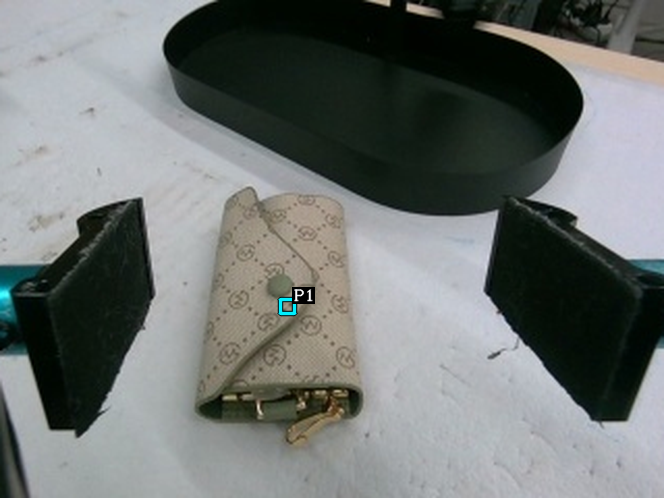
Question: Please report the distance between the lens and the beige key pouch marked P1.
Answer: 176 millimeters

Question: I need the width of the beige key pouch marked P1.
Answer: 58 millimeters

